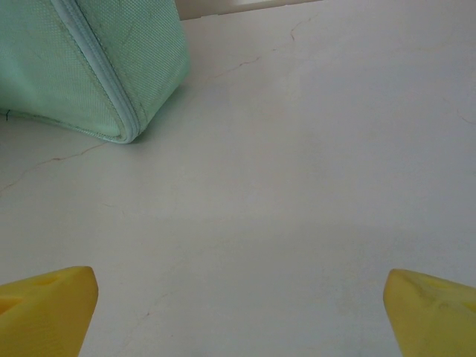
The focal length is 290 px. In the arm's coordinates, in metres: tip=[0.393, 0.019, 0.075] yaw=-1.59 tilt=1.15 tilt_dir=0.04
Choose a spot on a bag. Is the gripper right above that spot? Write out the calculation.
Bag: at (91, 67)
Going straight down, the gripper lands at: (258, 326)
Gap right in the image ≈ -0.081 m
Gap up in the image ≈ 0.116 m
Image right, in the arm's axes = (cos(yaw), sin(yaw)) = (cos(-1.59), sin(-1.59)) = (-0.019, -1.000)
Image up, in the arm's axes = (-sin(yaw), cos(yaw)) = (1.000, -0.019)
Move = gap right × image right + gap up × image up = -0.081 × (-0.019, -1.000) + 0.116 × (1.000, -0.019) = (0.118, 0.079) m
Target = tip + move = (0.393, 0.019) + (0.118, 0.079) = (0.511, 0.098) m
Distance to move = √(0.118² + 0.079²) = 0.142 m
Lined up (within 0.02 m)? 0.142 ≥ 0.02, so no
